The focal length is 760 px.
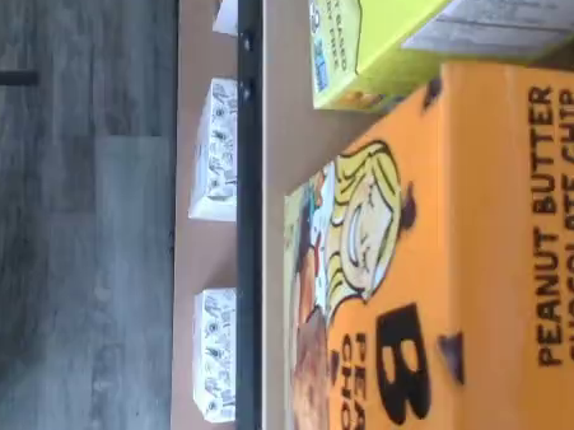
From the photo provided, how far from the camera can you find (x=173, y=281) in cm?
89.7

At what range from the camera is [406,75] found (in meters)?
0.236

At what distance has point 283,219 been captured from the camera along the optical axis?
27.0cm

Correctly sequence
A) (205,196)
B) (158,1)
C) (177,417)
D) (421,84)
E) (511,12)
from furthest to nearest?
(158,1) > (177,417) > (205,196) > (421,84) > (511,12)

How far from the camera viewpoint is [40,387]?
915 millimetres

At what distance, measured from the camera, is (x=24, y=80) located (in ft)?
3.166

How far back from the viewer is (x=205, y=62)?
0.938 metres

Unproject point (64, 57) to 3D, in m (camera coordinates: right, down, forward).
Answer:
(-0.285, -0.201, 0.979)

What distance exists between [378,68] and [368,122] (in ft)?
0.177

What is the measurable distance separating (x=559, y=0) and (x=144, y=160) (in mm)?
838

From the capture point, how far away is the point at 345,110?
0.922ft

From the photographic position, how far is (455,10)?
184 millimetres

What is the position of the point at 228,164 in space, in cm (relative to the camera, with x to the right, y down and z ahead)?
(-5.6, -4.8, 73.6)

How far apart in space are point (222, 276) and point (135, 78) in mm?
293

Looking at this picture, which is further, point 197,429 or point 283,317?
point 197,429

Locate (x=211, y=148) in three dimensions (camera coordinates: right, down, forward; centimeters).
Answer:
(-7.2, -6.4, 73.6)

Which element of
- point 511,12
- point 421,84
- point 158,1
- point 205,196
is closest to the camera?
point 511,12

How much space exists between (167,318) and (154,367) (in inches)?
2.35

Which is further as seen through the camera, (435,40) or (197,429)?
(197,429)

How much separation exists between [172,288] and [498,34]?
796 millimetres

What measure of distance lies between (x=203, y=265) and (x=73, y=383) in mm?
212

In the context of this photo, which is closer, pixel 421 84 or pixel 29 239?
pixel 421 84

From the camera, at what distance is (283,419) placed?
0.258m
